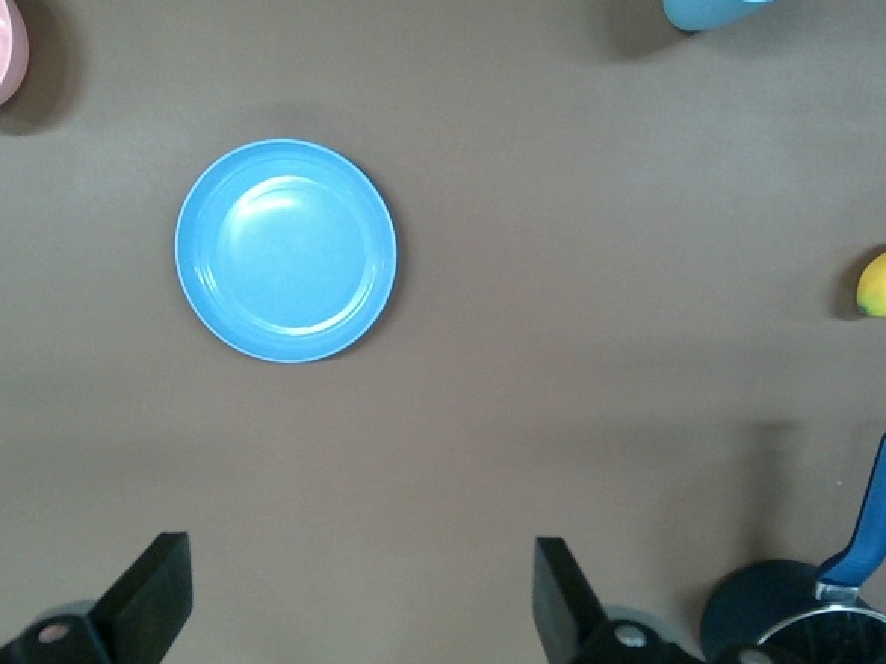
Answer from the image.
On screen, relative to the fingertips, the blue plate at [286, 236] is higher.
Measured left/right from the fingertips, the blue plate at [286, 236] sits 0.096 m left.
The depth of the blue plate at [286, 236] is 0.542 m.
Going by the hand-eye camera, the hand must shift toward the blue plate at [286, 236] up.
